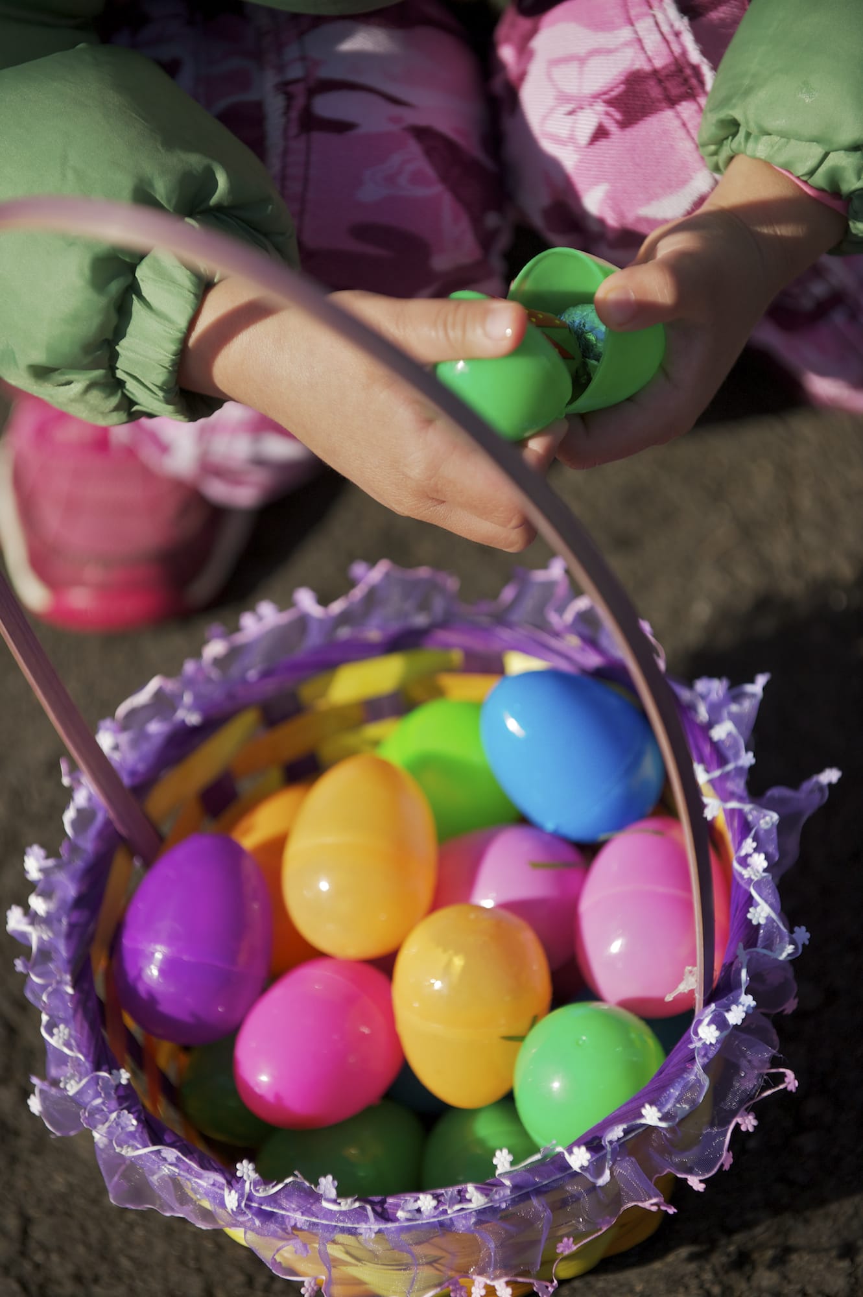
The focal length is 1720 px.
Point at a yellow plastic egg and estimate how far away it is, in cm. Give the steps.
Position in the image: (360, 860)
Opposite edges: (345, 958), (376, 756)
Apparent size = √((376 − 345)² + (958 − 756)²) = 204 px
True size ≈ 6.0 cm
Distance from the camera = focal length × true size / apparent size = 1720 × 6.0 / 204 = 50.6 cm
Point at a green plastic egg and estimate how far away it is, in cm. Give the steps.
Position in the image: (353, 1152)
Opposite edges: (255, 1159), (421, 1146)
Apparent size = √((421 − 255)² + (1159 − 1146)²) = 167 px
True size ≈ 4.7 cm
Distance from the camera = focal length × true size / apparent size = 1720 × 4.7 / 167 = 48.4 cm
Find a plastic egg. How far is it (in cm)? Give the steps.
Position in the image: (194, 941)
Opposite edges: (171, 1037), (218, 835)
Apparent size = √((218 − 171)² + (1037 − 835)²) = 207 px
True size ≈ 5.9 cm
Distance from the camera = focal length × true size / apparent size = 1720 × 5.9 / 207 = 49.0 cm
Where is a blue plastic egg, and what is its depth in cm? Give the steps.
Position in the image: (572, 752)
Opposite edges: (490, 692), (650, 810)
Apparent size = √((650 − 490)² + (810 − 692)²) = 199 px
True size ≈ 6.0 cm
Distance from the camera = focal length × true size / apparent size = 1720 × 6.0 / 199 = 51.9 cm
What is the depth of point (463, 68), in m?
0.56
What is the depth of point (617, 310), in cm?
41.9
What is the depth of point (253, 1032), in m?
0.48
